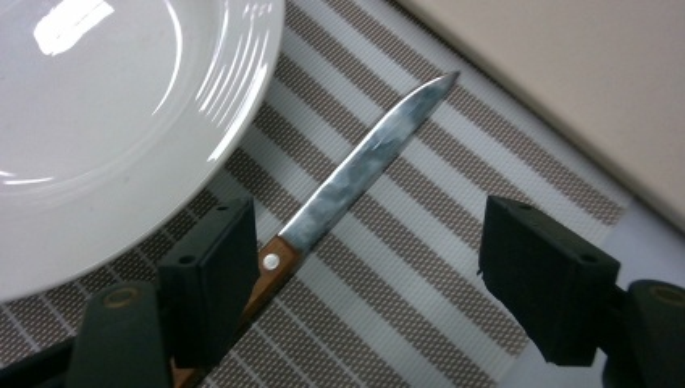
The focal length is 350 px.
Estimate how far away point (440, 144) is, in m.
0.16
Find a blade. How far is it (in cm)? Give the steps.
Position in the image: (361, 168)
Opposite edges: (292, 245), (445, 74)
Apparent size = sqrt((445 - 292)^2 + (245 - 74)^2) = 229 px
Real size ≈ 10.5 cm
Distance from the camera = focal length * real size / apparent size = 350 * 10.5 / 229 = 16.0 cm
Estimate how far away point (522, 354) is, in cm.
14.0
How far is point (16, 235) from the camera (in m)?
0.13
